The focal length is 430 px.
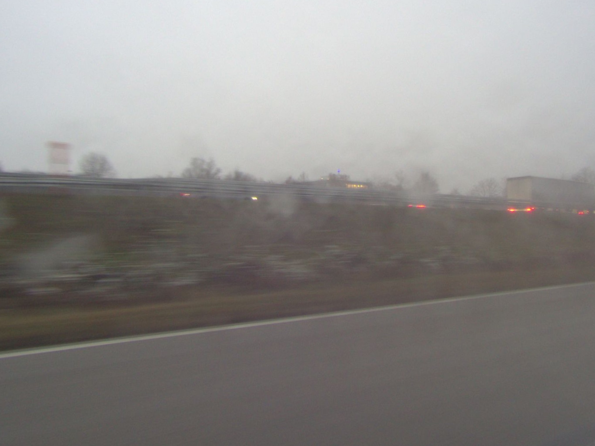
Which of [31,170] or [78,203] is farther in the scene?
[31,170]

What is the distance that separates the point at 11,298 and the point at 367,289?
9.66m

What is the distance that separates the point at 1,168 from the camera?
1655 cm

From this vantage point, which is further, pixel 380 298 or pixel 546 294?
pixel 546 294

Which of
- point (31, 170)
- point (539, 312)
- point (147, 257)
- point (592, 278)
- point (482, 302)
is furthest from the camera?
point (31, 170)

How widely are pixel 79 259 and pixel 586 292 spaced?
13.5 m

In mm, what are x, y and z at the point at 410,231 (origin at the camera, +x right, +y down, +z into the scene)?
(5997, 425, 22820)

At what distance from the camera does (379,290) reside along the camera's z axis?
8.34 metres

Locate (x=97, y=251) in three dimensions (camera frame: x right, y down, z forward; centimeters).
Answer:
(-659, 91, 1398)

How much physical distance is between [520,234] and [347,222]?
13.8 m

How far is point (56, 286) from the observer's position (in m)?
10.5

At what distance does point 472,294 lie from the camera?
8323 millimetres

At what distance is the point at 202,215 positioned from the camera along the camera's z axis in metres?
17.4

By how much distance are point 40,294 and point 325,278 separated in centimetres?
725

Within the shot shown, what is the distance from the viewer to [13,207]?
14215 mm

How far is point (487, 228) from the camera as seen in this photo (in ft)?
88.4

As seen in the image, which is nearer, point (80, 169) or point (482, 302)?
point (482, 302)

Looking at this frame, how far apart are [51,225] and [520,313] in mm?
13873

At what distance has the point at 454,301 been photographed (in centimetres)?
780

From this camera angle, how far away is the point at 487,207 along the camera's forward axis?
2932 centimetres

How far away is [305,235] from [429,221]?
356 inches

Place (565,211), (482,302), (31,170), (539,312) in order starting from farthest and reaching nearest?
(565,211)
(31,170)
(482,302)
(539,312)

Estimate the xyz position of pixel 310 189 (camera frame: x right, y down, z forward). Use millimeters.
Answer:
(696, -1708, 22642)
